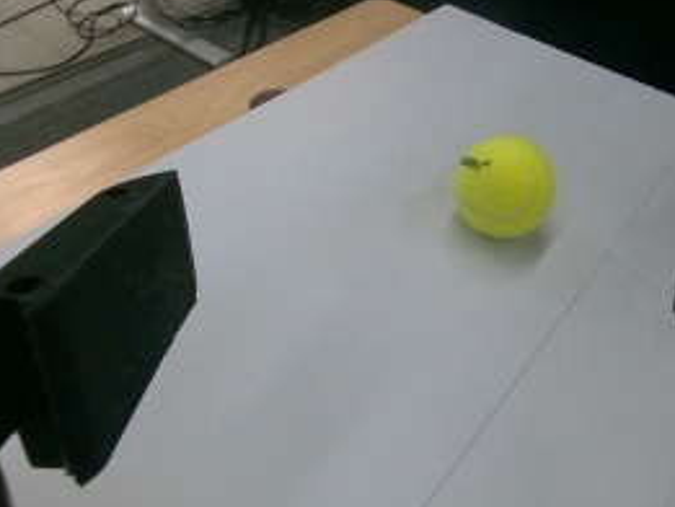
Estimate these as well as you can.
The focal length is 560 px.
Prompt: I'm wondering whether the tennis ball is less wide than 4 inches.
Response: yes

